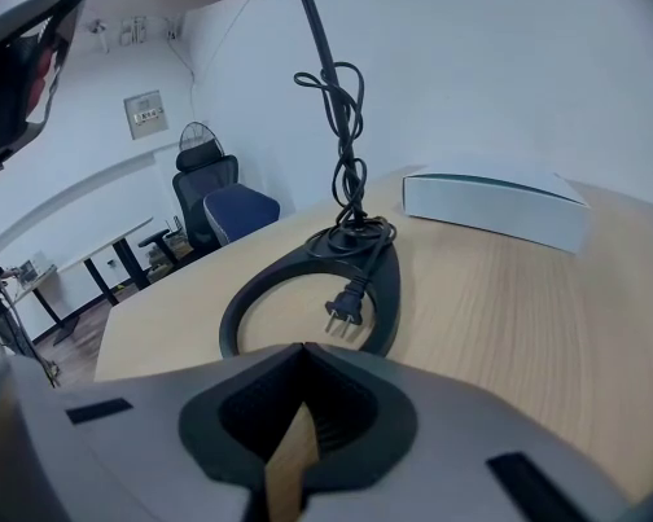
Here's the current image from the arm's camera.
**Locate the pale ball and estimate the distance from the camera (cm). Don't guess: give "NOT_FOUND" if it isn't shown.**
NOT_FOUND

